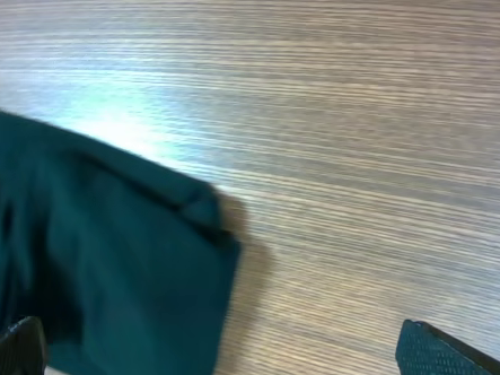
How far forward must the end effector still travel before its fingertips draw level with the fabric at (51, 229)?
6.4 in.
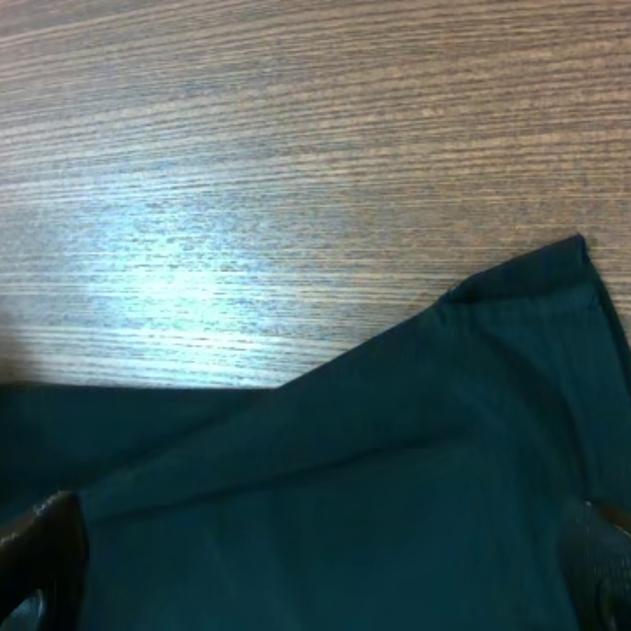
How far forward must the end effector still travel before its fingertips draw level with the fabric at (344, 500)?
3.3 in.
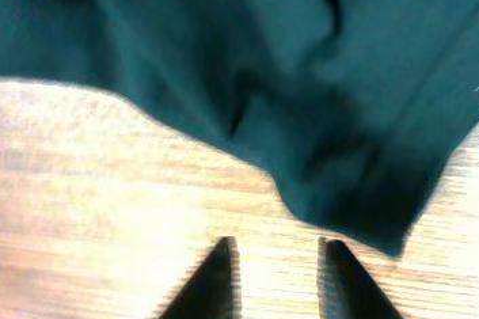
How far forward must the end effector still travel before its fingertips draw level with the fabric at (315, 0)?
2.3 in.
